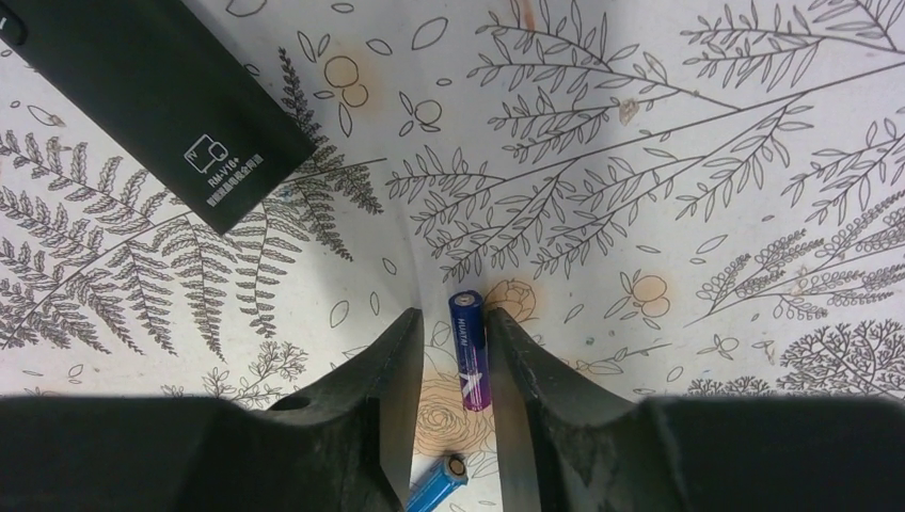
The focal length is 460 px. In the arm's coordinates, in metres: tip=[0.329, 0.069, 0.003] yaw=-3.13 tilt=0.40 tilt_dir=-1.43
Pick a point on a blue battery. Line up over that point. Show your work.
Blue battery: pixel (466, 303)
Going straight down, the gripper lands at: (454, 317)
Offset right in the image ≈ 0.004 m
Offset up in the image ≈ 0.007 m
Image right, in the arm's axes = (cos(yaw), sin(yaw)) = (cos(-3.13), sin(-3.13)) = (-1.000, -0.012)
Image up, in the arm's axes = (-sin(yaw), cos(yaw)) = (0.012, -1.000)
Move = offset right * image right + offset up * image up = 0.004 * (-1.000, -0.012) + 0.007 * (0.012, -1.000) = (-0.004, -0.007) m
Target = tip + move = (0.329, 0.069) + (-0.004, -0.007) = (0.325, 0.062) m
Length of the move = sqrt((-0.004)^2 + (-0.007)^2) = 0.008 m
Lined up to begin with (within 0.02 m)? 0.008 < 0.02, so yes
